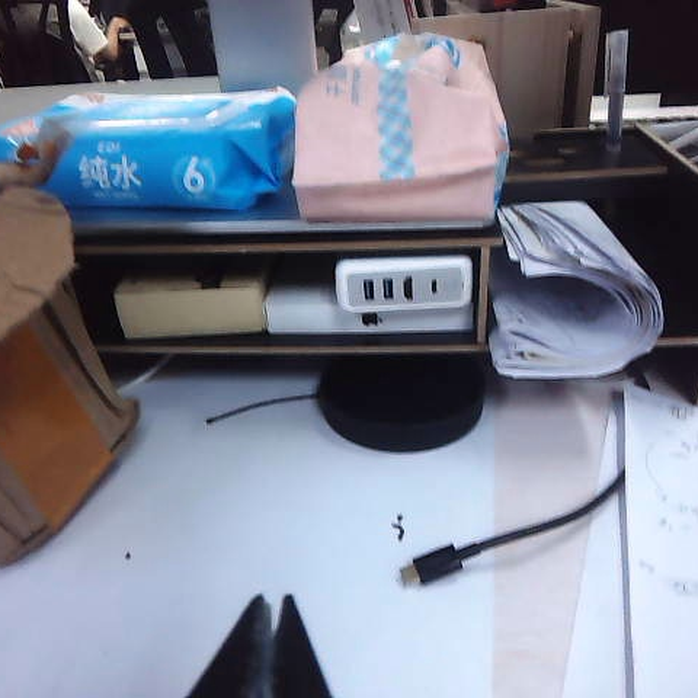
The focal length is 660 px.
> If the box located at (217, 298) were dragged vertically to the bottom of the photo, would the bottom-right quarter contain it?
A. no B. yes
A. no
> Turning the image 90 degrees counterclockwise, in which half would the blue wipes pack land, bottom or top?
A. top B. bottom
B. bottom
